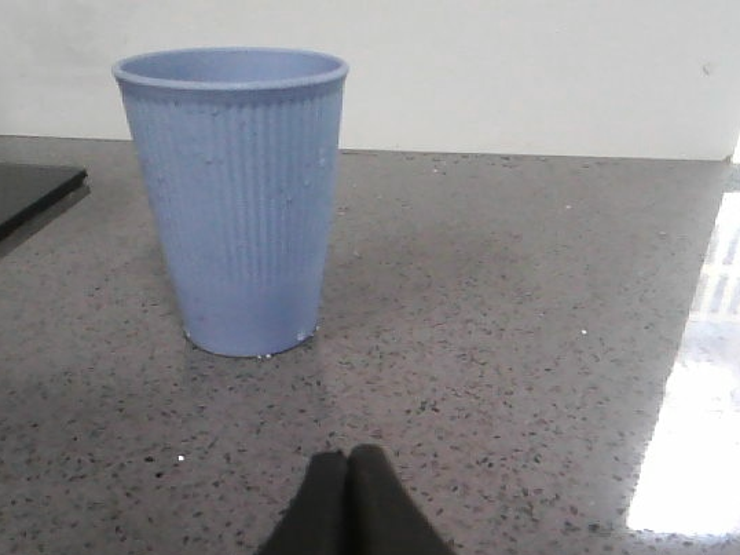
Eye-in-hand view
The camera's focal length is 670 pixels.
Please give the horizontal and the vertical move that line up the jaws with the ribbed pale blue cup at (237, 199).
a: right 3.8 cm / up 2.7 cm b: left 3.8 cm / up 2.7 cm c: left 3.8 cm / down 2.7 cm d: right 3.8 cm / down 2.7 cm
b
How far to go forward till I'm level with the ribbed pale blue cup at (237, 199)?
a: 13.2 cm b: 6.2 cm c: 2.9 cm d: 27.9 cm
a
